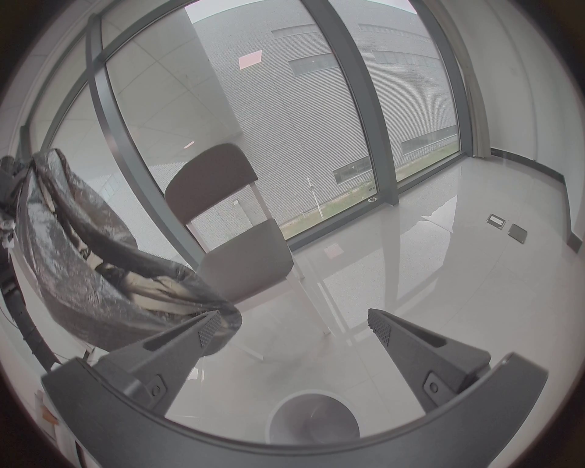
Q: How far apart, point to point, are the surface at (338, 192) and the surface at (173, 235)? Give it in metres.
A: 1.147 m
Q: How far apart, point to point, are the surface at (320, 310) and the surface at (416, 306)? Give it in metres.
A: 0.426 m
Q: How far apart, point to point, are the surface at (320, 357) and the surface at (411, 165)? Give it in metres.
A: 1.554 m
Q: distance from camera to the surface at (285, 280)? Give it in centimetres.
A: 40.5 cm
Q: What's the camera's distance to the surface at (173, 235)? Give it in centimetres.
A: 81.8 cm
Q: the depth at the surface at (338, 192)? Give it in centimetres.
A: 111.4 cm
